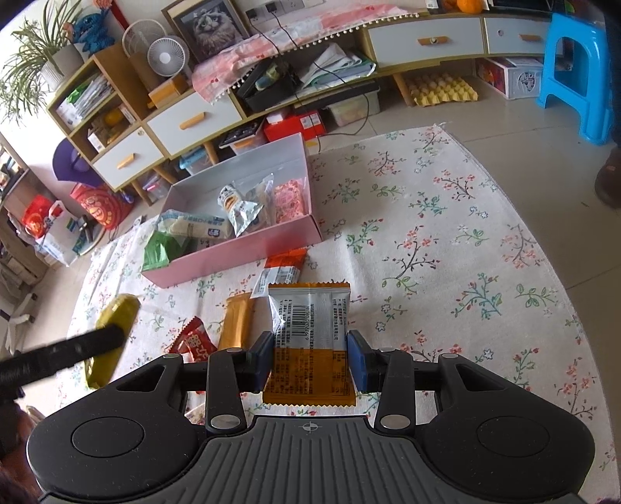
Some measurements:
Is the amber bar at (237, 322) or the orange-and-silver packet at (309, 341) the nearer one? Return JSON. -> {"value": "orange-and-silver packet"}
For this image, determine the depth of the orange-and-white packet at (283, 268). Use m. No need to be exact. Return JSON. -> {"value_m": 0.30}
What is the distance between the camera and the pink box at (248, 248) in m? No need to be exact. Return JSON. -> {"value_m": 0.32}
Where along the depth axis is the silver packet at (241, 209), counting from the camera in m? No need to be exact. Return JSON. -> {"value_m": 0.32}
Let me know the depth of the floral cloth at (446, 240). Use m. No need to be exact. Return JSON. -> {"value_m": 0.26}
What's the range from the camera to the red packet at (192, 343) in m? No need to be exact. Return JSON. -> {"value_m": 0.26}
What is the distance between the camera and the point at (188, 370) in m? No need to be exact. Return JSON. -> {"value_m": 0.08}
